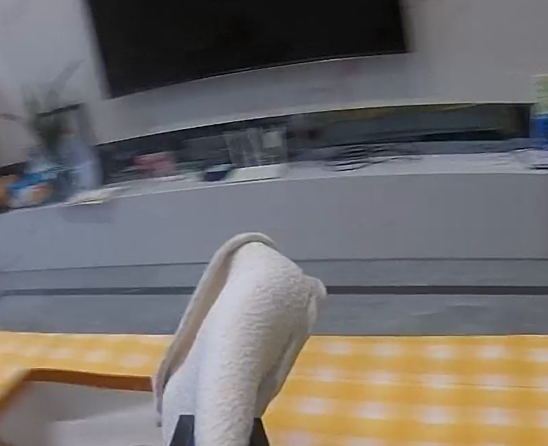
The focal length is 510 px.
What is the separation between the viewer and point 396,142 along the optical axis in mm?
1826

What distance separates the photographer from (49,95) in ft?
6.851

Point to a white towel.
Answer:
[244, 340]

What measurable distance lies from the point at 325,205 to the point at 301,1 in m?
0.695

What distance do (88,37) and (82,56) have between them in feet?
0.292

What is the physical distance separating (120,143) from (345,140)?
93.0cm

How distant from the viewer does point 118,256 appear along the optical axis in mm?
1993

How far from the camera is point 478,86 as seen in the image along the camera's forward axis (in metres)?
1.665

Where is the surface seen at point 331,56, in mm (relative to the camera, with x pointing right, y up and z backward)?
(200, 566, -1679)

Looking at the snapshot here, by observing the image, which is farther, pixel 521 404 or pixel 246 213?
pixel 246 213

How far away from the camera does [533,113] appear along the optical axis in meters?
1.639

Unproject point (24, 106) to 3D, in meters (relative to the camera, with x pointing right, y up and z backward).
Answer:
(-1.123, 0.573, -2.144)

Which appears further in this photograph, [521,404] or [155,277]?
[155,277]

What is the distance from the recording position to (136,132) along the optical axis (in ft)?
6.761

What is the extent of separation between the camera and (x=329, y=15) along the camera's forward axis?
1624 millimetres

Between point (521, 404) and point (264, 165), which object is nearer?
point (521, 404)

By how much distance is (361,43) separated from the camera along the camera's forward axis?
1634 mm

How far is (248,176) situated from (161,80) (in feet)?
1.646
